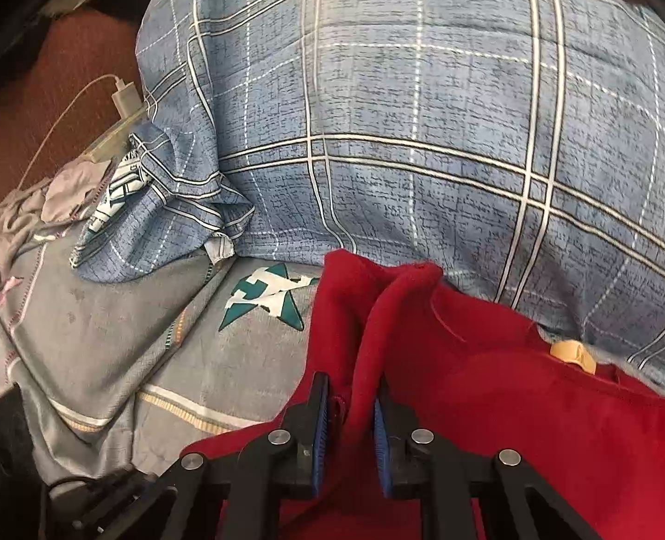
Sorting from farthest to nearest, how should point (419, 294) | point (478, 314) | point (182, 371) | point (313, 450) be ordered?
point (182, 371) → point (478, 314) → point (419, 294) → point (313, 450)

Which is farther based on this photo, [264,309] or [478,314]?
[264,309]

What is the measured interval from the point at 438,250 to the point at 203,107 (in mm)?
236

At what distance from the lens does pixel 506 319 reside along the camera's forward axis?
171mm

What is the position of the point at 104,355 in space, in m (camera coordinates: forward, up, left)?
(0.203, -0.073, 0.225)

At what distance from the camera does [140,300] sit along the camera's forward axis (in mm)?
238

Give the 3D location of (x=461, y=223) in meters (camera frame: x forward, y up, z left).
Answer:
(0.170, 0.032, -0.083)

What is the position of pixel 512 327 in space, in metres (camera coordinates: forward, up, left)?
(0.168, -0.037, -0.127)

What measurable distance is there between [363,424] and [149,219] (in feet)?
0.881

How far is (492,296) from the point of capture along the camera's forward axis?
0.194 metres

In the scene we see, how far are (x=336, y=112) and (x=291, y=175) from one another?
0.218 feet

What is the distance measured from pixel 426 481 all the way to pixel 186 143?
31.8 centimetres

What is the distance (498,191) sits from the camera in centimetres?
14.5

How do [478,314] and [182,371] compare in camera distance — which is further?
[182,371]

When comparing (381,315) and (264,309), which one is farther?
(264,309)

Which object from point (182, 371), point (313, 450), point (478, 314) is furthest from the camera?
point (182, 371)

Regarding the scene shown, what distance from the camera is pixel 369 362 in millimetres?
109

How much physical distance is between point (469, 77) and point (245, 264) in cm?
26.7

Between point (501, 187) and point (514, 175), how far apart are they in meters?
0.012

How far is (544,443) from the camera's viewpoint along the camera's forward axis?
0.328ft

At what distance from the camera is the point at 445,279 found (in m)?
0.205

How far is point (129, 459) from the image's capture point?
15.9cm

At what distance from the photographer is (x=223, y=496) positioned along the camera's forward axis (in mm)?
58
